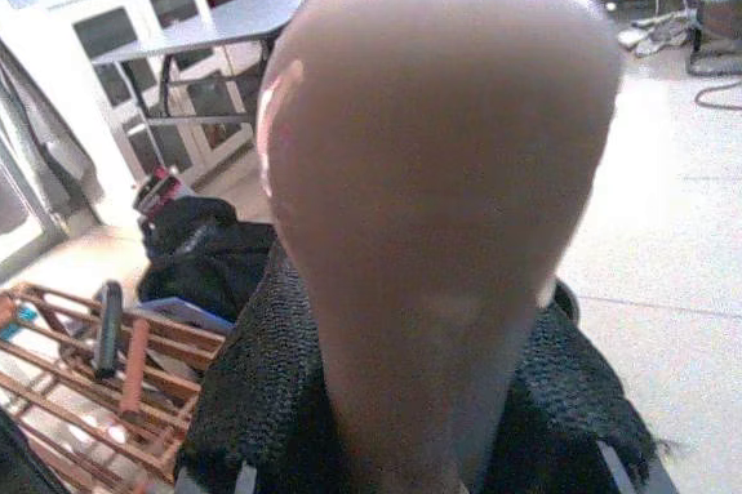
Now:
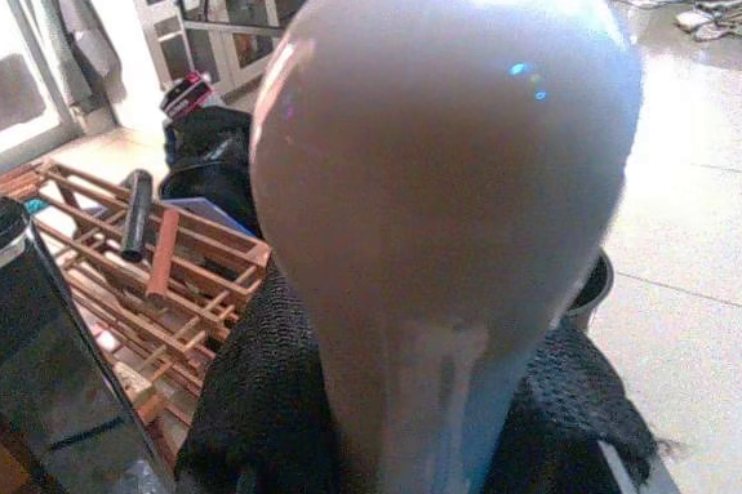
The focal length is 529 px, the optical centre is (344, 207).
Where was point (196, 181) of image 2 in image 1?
[171, 279]
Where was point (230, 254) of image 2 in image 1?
[200, 356]
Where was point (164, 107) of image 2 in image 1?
[137, 205]
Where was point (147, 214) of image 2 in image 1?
[118, 327]
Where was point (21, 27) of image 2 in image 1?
out of view
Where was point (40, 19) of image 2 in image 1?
[12, 136]
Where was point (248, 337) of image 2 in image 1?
on the gripper
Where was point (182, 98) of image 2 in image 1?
[153, 194]
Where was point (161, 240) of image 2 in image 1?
[133, 352]
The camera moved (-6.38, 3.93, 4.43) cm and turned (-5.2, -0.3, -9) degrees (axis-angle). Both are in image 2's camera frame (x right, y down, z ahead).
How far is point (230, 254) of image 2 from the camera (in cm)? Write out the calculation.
Match in image 1: (200, 356)
Lens distortion: small
Without the rotation = (200, 356) rotated by (5.2, 0.3, 9) degrees = (188, 282)
Shift in x = 188 - 230 = -42 px
Pixels from centre = 188 - 344 = -156 px
Depth = (focal length * move right - pixels from centre * move ahead) / shift = (529 * (-6.38) - (-156) * 4.43) / (-42) = (-3375.02 - (-691.08)) / (-42) = -2683.94 / (-42) = 63.9 cm
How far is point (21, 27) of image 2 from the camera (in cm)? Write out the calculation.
Match in image 1: out of view, so can't triangulate
Depth ≈ 173.6 cm
